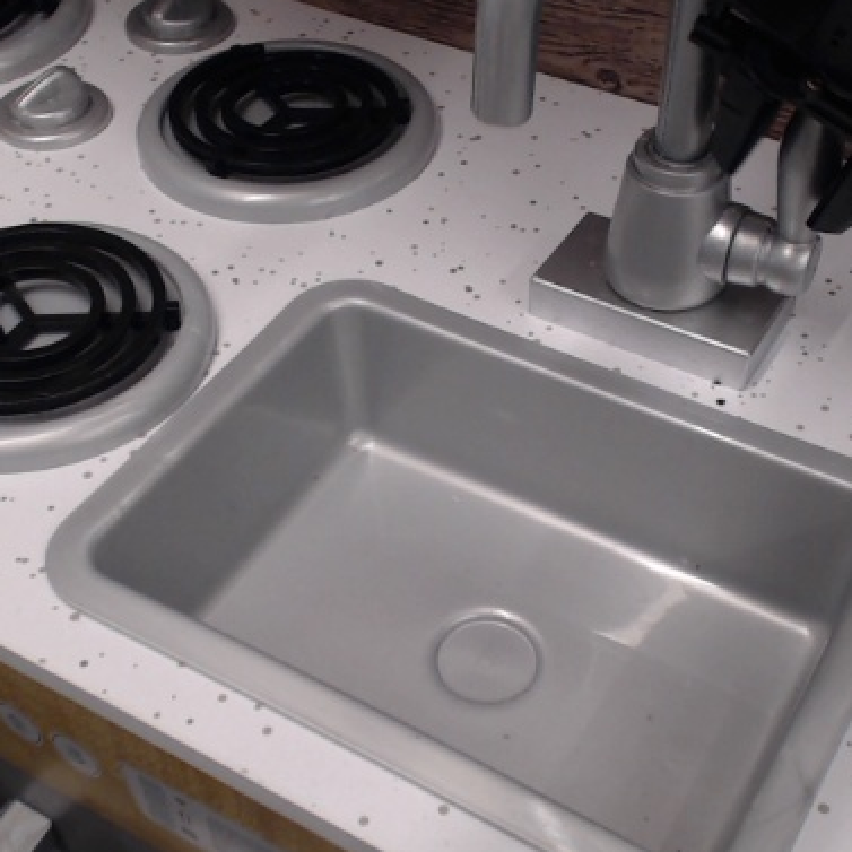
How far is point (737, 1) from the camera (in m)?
0.412
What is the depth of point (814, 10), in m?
0.414
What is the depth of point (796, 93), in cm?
43.1
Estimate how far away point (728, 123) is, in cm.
44.6
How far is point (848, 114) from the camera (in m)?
0.425
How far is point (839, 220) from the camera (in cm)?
45.4
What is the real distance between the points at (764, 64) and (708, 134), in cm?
3.6
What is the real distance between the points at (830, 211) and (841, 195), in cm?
1.1
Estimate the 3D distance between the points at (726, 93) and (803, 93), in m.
0.024
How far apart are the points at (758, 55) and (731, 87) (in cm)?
1.3
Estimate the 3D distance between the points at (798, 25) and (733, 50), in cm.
2.1
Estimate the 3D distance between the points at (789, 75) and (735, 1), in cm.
3.1
